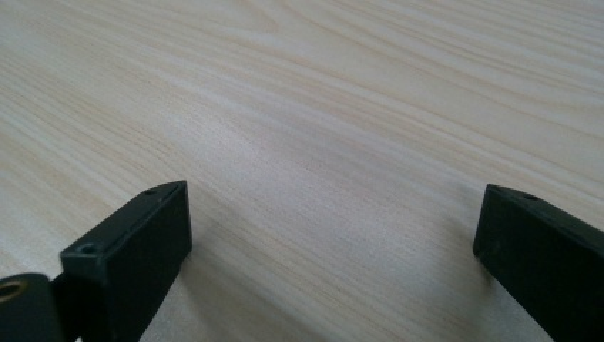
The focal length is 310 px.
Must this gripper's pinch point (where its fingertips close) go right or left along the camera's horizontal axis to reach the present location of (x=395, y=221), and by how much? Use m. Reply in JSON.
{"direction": "right", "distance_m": 0.024}

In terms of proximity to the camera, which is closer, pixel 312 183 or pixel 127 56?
pixel 312 183

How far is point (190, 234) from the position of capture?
9.7 centimetres

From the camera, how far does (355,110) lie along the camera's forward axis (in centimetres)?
12.9

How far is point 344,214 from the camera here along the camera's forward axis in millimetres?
109

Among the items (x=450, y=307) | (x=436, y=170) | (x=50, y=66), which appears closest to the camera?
(x=450, y=307)

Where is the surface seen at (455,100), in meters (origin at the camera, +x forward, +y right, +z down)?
(0.131, 0.065, -0.030)

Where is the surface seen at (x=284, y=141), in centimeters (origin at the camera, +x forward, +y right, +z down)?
(12.2, -0.7, -1.1)

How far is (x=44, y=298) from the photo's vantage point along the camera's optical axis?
0.047 metres

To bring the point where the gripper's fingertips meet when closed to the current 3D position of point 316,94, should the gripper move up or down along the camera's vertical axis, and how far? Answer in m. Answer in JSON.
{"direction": "up", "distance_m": 0.039}

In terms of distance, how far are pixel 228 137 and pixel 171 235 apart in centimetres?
5.7

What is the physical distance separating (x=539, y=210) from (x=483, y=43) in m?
0.109

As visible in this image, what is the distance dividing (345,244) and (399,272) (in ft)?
0.064

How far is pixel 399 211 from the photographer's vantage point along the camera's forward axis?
0.110 m

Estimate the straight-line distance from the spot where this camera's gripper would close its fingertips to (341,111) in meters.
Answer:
0.036

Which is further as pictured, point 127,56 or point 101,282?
point 127,56

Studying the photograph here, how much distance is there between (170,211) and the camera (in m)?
0.074

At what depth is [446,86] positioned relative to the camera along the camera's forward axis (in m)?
0.135

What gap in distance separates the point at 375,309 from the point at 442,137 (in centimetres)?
7.1

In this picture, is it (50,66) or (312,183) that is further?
(50,66)

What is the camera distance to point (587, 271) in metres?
0.057

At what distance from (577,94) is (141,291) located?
0.580 ft

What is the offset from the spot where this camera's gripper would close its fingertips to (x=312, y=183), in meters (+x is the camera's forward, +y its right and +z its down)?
(0.002, -0.005, -0.002)

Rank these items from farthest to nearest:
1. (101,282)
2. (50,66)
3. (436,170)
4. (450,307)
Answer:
(50,66) → (436,170) → (450,307) → (101,282)

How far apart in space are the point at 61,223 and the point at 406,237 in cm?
12.0

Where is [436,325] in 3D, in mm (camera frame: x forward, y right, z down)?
(94, 41, 47)

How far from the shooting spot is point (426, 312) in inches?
3.77
